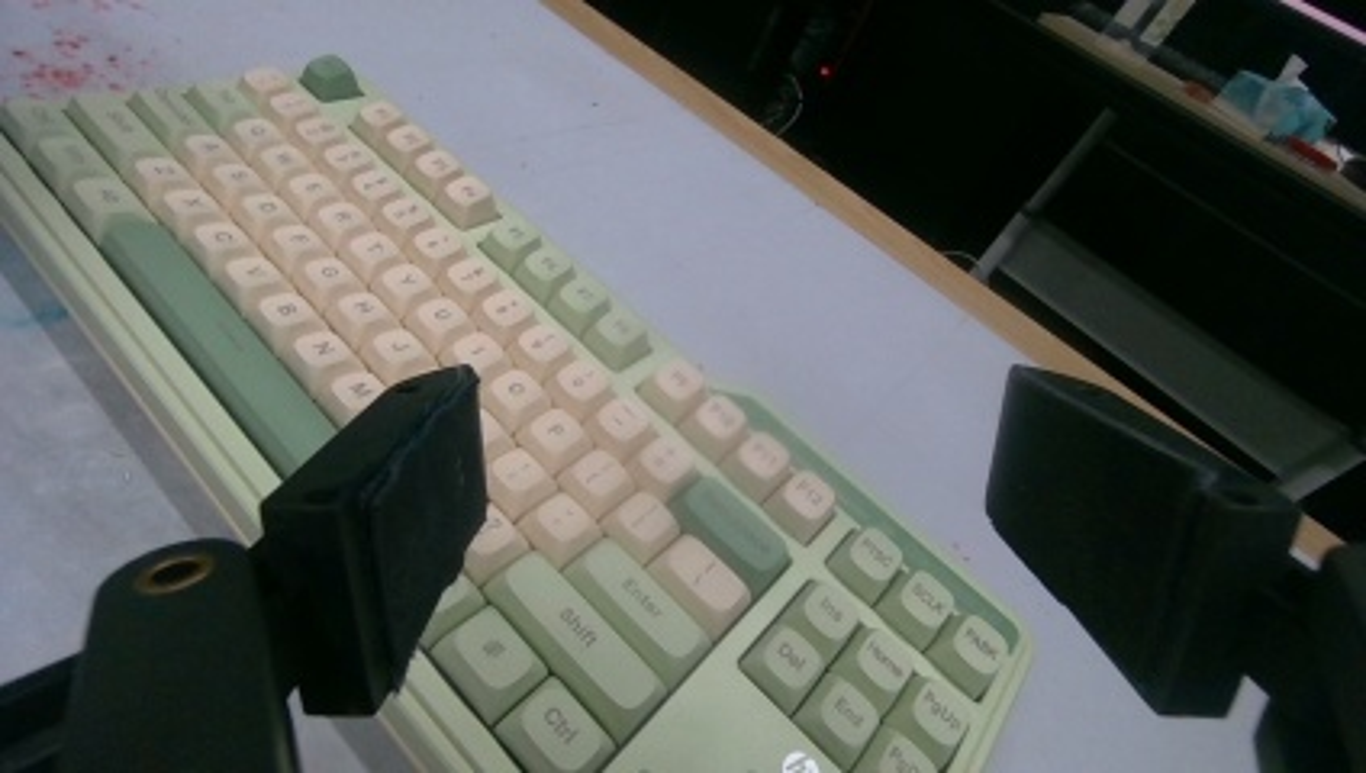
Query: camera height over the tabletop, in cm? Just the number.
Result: 19.4
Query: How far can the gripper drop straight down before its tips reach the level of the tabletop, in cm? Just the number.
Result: 11.8
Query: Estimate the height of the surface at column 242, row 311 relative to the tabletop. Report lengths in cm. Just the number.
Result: 2.4
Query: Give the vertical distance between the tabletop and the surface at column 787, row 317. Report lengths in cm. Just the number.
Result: 0.0
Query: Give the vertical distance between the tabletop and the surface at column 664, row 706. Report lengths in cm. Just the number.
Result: 2.4
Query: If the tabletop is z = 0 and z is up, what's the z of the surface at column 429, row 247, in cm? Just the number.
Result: 3.4
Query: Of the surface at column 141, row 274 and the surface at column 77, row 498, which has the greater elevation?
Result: surface at column 141, row 274
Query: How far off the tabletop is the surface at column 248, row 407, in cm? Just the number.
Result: 2.7
